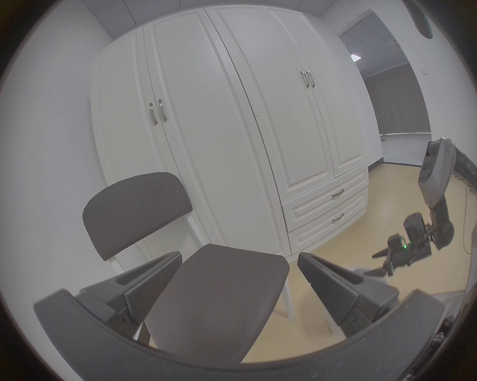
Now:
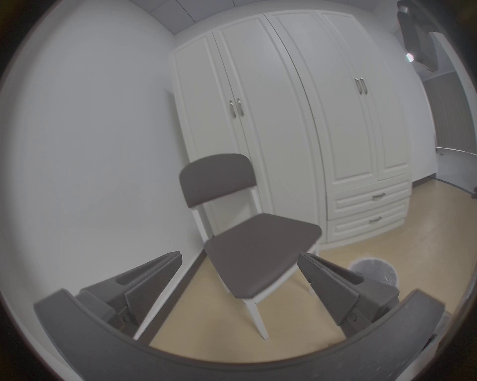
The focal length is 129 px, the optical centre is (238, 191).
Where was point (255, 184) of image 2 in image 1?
[191, 209]
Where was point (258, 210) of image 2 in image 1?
[203, 241]
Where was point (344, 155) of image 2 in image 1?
[295, 156]
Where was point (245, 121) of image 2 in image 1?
[169, 128]
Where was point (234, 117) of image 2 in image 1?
[155, 123]
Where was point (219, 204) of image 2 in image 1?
[154, 238]
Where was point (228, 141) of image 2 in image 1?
[150, 157]
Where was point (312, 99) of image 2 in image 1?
[252, 94]
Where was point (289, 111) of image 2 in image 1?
[224, 110]
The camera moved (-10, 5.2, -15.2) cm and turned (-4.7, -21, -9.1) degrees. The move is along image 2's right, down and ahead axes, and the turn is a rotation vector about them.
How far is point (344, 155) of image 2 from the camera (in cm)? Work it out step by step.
Same point in image 1: (295, 156)
Lens distortion: too large to triangulate
Depth ≈ 59.1 cm
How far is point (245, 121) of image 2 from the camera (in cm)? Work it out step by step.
Same point in image 1: (169, 128)
Lens distortion: too large to triangulate
Depth ≈ 67.6 cm
